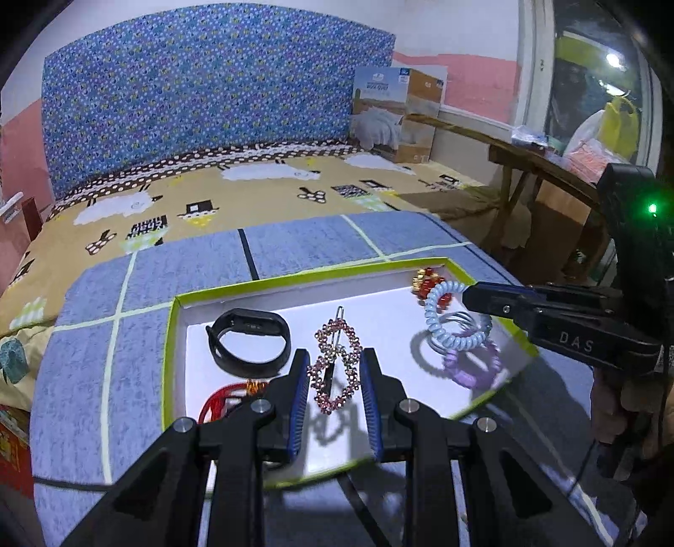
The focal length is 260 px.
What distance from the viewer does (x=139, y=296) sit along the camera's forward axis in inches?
8.65

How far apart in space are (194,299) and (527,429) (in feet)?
0.977

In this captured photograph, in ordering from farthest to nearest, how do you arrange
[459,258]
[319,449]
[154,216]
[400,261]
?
[154,216] > [459,258] > [400,261] > [319,449]

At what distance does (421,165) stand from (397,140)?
0.622 ft

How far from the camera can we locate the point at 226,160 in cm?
93.6

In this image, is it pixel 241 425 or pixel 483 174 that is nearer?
pixel 241 425

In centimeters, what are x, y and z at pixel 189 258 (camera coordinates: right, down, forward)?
(-17.2, -3.7, 27.6)

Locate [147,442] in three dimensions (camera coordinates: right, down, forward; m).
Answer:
(-0.125, 0.102, 0.117)

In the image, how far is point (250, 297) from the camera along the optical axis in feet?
0.692

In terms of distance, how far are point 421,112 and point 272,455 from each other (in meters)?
1.414

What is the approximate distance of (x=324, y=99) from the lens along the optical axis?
114.3 cm

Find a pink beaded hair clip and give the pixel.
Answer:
(335,366)

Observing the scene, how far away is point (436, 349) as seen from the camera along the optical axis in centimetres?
20.7

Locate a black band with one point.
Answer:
[249,341]

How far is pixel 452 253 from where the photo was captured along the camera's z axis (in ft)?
1.132

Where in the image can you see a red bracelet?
(219, 400)

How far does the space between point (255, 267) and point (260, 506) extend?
0.254 meters

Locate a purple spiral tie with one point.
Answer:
[472, 370]

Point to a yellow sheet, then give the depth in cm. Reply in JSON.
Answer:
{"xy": [253, 189], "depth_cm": 67.5}

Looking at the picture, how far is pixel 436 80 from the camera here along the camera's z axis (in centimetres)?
92.6

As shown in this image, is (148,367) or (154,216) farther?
(154,216)

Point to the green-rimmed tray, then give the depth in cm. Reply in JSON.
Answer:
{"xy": [270, 286], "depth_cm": 21.4}

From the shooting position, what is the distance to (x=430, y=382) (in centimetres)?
18.3
